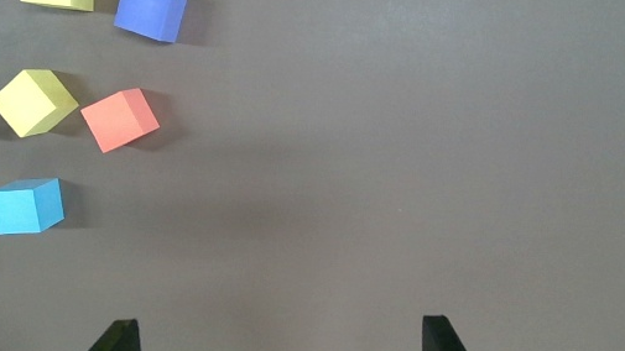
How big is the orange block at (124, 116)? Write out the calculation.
Physical size ~ 7.8 cm
Edges: (91, 133), (148, 104)
Apparent size = sqrt((148 - 91)**2 + (133 - 104)**2) = 64 px
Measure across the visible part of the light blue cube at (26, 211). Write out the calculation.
Physical size ~ 6.9 cm
Edges: (22, 181), (30, 232)
Apparent size = sqrt((30 - 22)**2 + (232 - 181)**2) = 52 px
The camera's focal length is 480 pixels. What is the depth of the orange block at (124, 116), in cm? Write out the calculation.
Depth = focal length * physical size / apparent size = 480 * 7.8 / 64 = 58.5 cm
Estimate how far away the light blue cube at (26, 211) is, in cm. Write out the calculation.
Depth = focal length * physical size / apparent size = 480 * 6.9 / 52 = 63.7 cm
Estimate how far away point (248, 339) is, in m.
0.708
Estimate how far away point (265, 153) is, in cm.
66.0
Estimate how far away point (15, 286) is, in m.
0.701
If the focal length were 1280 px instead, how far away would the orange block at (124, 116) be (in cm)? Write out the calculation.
Depth = focal length * physical size / apparent size = 1280 * 7.8 / 64 = 156.0 cm
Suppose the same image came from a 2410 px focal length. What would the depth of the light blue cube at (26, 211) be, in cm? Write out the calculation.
Depth = focal length * physical size / apparent size = 2410 * 6.9 / 52 = 319.8 cm
